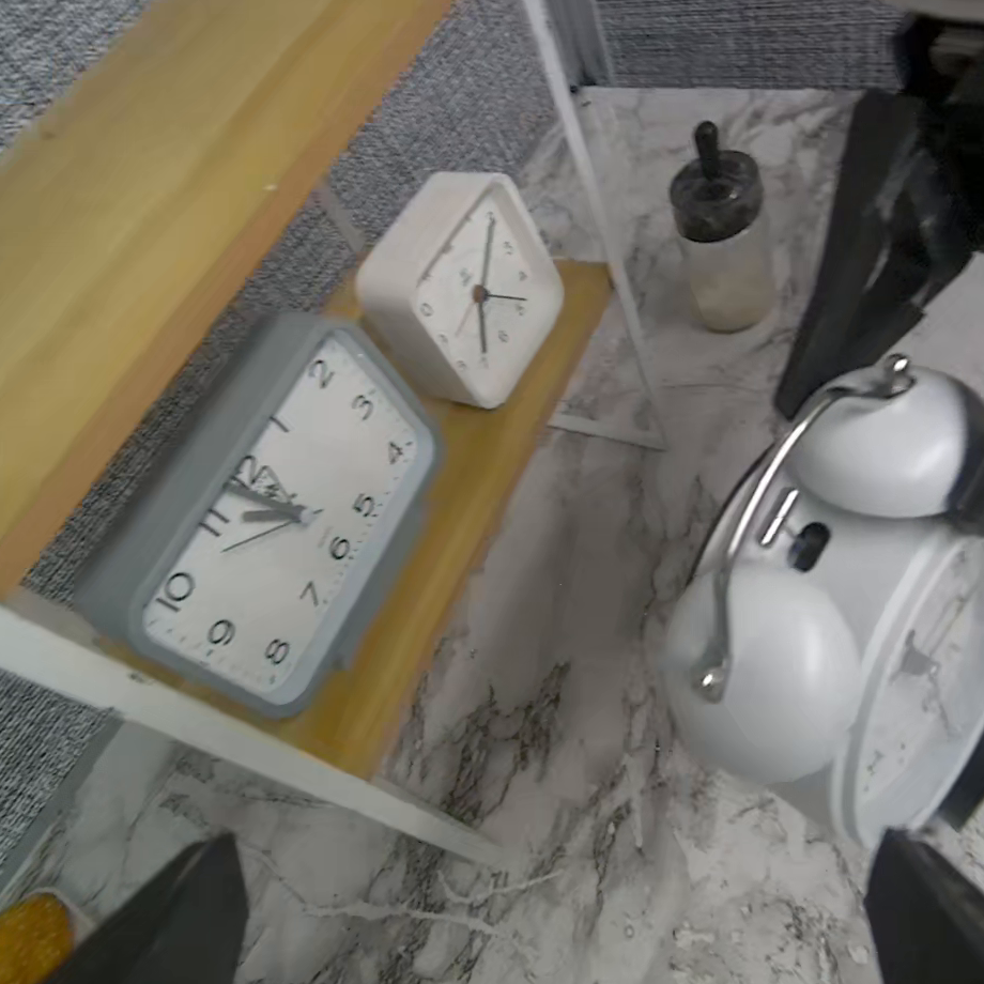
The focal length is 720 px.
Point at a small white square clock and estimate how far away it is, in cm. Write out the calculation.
Position in the image: (458, 285)
Opposite edges: (391, 226), (540, 344)
Size in the image = √((540 − 391)² + (344 − 226)²) = 190 px
Real size ≈ 9.4 cm
Depth = focal length × real size ÷ size in the image = 720 × 9.4 ÷ 190 = 35.6 cm
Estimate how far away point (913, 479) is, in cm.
15.6
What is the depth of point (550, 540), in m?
0.499
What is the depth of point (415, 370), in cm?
36.3
